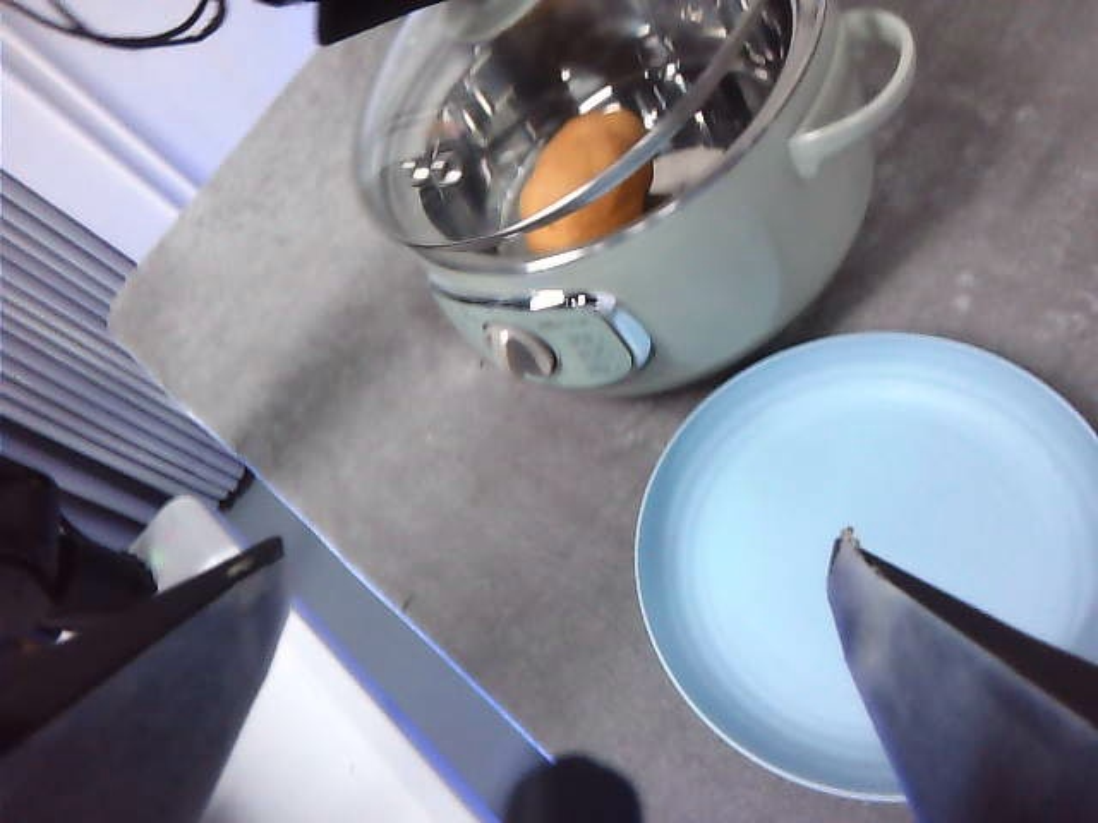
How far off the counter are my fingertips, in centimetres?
I'd estimate 24.8 centimetres.
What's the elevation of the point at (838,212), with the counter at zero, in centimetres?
Its height is 5.9 centimetres.
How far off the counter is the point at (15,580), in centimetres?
It's 10.8 centimetres up.
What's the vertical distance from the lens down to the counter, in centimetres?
The camera is at 36.3 centimetres.
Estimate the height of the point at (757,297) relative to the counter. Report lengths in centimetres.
Its height is 6.0 centimetres.
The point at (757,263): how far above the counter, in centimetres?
Its height is 7.9 centimetres.
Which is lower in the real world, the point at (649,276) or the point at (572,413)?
The point at (572,413) is lower.
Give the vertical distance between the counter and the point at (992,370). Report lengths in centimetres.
It's 2.0 centimetres up.
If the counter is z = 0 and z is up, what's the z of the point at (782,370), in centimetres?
Its height is 2.1 centimetres.
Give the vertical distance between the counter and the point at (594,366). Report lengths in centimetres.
Its height is 7.1 centimetres.
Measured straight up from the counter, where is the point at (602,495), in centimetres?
It's 0.0 centimetres up.
